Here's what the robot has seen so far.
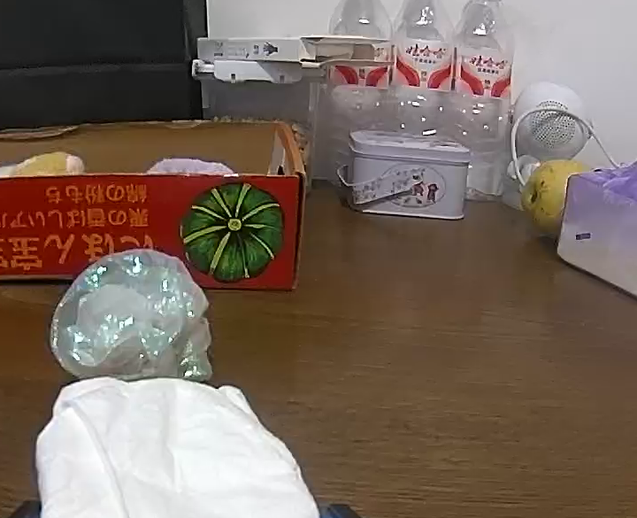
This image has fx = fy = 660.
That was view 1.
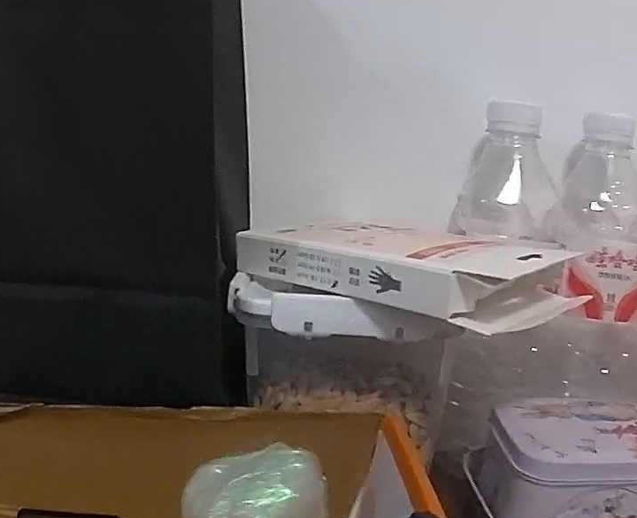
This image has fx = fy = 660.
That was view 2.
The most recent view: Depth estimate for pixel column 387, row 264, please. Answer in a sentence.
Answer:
Pixel column 387, row 264 has a depth from the camera of 11.3 inches.
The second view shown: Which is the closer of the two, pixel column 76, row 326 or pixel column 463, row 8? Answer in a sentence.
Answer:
Measured from the camera, the closer of pixel column 76, row 326 and pixel column 463, row 8 is pixel column 76, row 326.
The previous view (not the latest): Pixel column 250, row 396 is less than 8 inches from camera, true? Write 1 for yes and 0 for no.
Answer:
0
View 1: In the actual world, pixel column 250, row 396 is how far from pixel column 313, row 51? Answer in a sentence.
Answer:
From pixel column 250, row 396 to pixel column 313, row 51 it is 13.6 inches.
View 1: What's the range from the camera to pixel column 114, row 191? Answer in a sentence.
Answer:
The estimated depth of pixel column 114, row 191 from the camera is 14.2 inches.
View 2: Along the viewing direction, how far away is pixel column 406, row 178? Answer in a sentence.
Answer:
Pixel column 406, row 178 lies at roughly 16.2 inches from the camera.
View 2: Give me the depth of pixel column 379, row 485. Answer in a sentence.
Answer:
The camera is separated from pixel column 379, row 485 by 11.6 inches.
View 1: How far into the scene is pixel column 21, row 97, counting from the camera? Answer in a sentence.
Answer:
The distance between the lens and pixel column 21, row 97 is 22.7 inches.
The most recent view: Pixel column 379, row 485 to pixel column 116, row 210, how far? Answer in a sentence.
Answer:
Pixel column 116, row 210 lies at a distance from pixel column 379, row 485 of about 7.1 inches.
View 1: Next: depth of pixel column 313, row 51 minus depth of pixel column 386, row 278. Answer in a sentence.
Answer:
How much farther pixel column 313, row 51 is than pixel column 386, row 278 from the camera: 4.0 inches.
